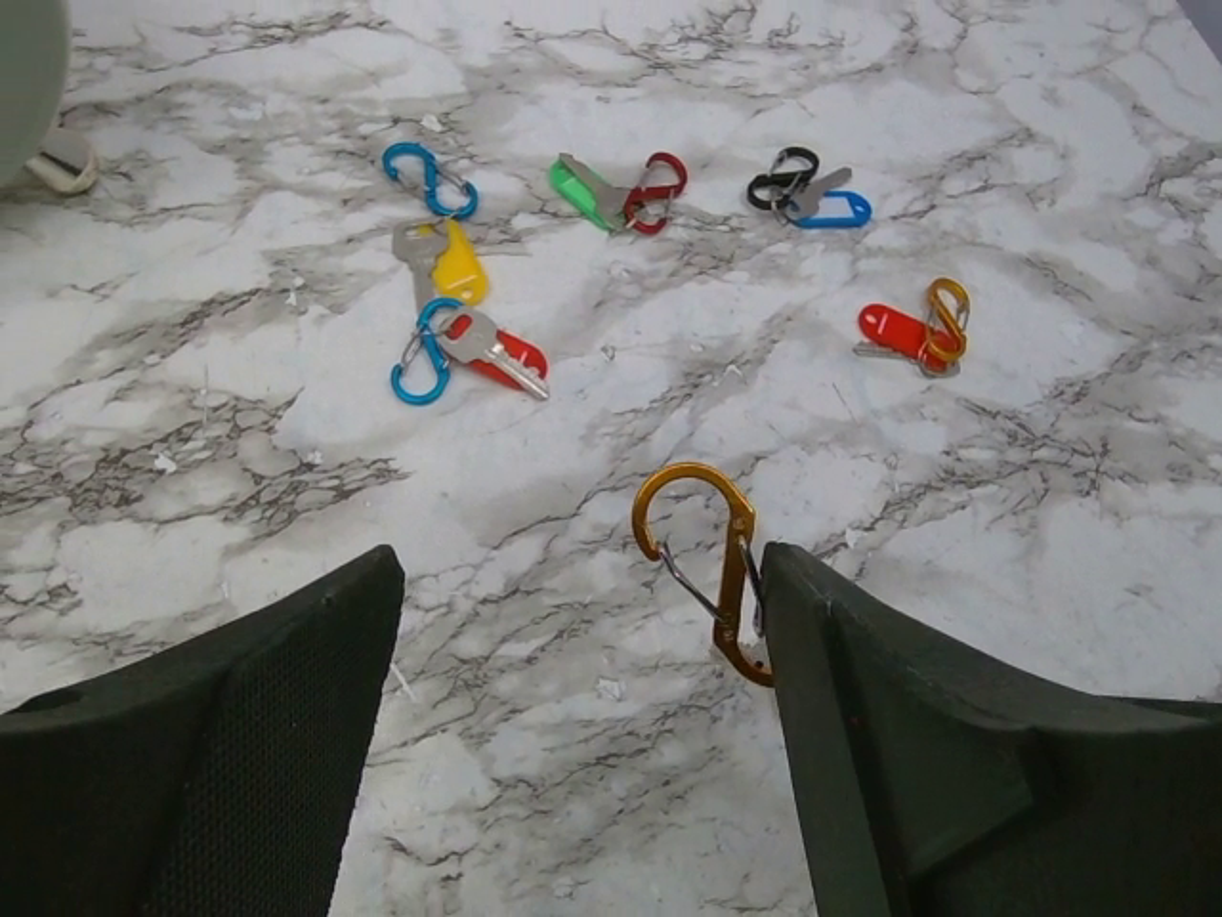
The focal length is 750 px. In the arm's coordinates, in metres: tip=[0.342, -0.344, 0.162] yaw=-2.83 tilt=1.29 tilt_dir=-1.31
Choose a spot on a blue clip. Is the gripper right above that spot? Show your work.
Blue clip: at (434, 170)
Going straight down, the gripper lands at: (535, 671)
Gap right in the picture ≈ -0.056 m
Gap up in the picture ≈ 0.226 m
Picture right, in the arm's axes = (cos(yaw), sin(yaw)) = (cos(-2.83), sin(-2.83)) = (-0.952, -0.307)
Picture up, in the arm's axes = (-sin(yaw), cos(yaw)) = (0.307, -0.952)
Move = gap right × picture right + gap up × picture up = -0.056 × (-0.952, -0.307) + 0.226 × (0.307, -0.952) = (0.123, -0.198) m
Target = tip + move = (0.342, -0.344) + (0.123, -0.198) = (0.465, -0.542) m
Length of the move = √(0.123² + (-0.198)²) = 0.233 m
Lined up (within 0.02 m)? 0.233 ≥ 0.02, so no
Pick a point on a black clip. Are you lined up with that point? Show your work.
Black clip: at (774, 180)
Going straight down, the gripper lands at: (535, 671)
Gap right in the picture ≈ 0.111 m
Gap up in the picture ≈ 0.241 m
Picture right, in the arm's axes = (cos(yaw), sin(yaw)) = (cos(-2.83), sin(-2.83)) = (-0.952, -0.307)
Picture up, in the arm's axes = (-sin(yaw), cos(yaw)) = (0.307, -0.952)
Move = gap right × picture right + gap up × picture up = 0.111 × (-0.952, -0.307) + 0.241 × (0.307, -0.952) = (-0.032, -0.264) m
Target = tip + move = (0.342, -0.344) + (-0.032, -0.264) = (0.310, -0.608) m
Length of the move = √((-0.032)² + (-0.264)²) = 0.266 m
Lined up (within 0.02 m)? 0.266 ≥ 0.02, so no
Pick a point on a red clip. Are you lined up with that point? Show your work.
Red clip: at (646, 191)
Going straight down, the gripper lands at: (535, 671)
Gap right in the picture ≈ 0.045 m
Gap up in the picture ≈ 0.224 m
Picture right, in the arm's axes = (cos(yaw), sin(yaw)) = (cos(-2.83), sin(-2.83)) = (-0.952, -0.307)
Picture up, in the arm's axes = (-sin(yaw), cos(yaw)) = (0.307, -0.952)
Move = gap right × picture right + gap up × picture up = 0.045 × (-0.952, -0.307) + 0.224 × (0.307, -0.952) = (0.026, -0.227) m
Target = tip + move = (0.342, -0.344) + (0.026, -0.227) = (0.368, -0.571) m
Length of the move = √(0.026² + (-0.227)²) = 0.228 m
Lined up (within 0.02 m)? 0.228 ≥ 0.02, so no
